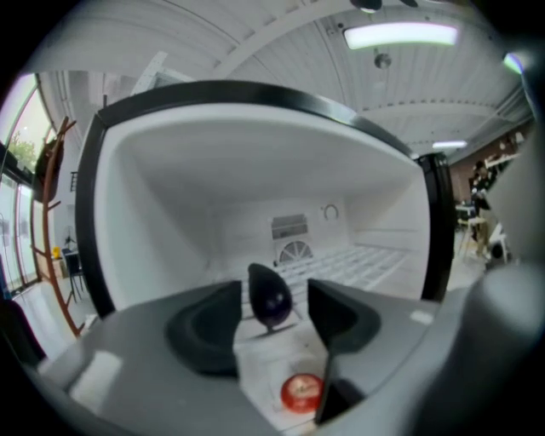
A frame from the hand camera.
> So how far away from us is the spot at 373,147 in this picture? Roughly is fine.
0.09 metres
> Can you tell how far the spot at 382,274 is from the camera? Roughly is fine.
0.14 metres
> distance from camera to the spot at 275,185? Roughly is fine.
0.17 metres
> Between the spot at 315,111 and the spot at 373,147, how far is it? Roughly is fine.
0.07 metres
